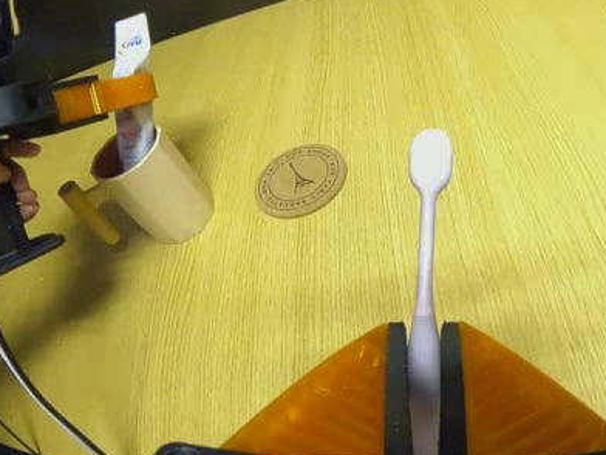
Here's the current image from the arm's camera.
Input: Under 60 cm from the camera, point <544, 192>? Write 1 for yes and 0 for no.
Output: 1
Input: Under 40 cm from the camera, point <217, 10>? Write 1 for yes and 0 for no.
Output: 0
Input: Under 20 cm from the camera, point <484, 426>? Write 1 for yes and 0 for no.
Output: 1
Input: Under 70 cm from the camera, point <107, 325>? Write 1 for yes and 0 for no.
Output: 1
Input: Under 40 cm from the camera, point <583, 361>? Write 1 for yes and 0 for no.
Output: 1
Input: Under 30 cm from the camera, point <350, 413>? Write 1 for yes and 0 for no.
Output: 1
